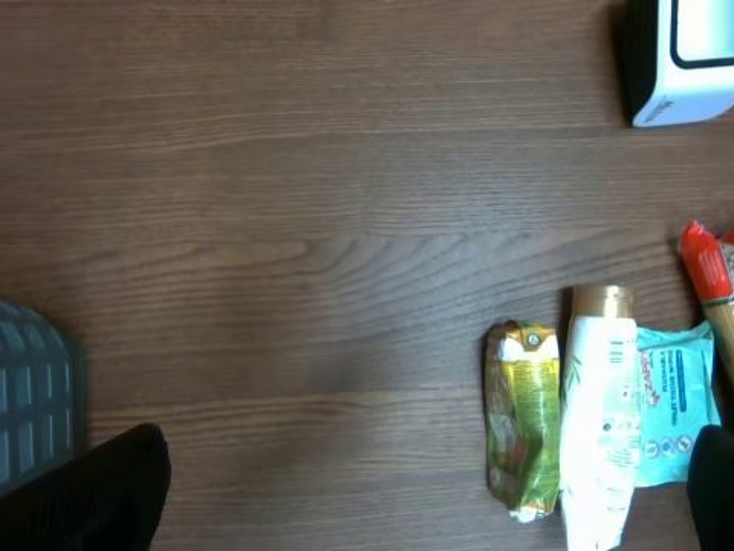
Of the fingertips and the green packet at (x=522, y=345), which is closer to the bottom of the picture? The fingertips.
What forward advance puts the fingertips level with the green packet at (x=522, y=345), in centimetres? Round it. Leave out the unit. 23
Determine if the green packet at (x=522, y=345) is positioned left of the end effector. No.
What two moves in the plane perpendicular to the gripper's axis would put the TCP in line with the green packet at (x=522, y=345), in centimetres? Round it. right by 7, down by 13
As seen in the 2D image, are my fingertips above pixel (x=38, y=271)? No.
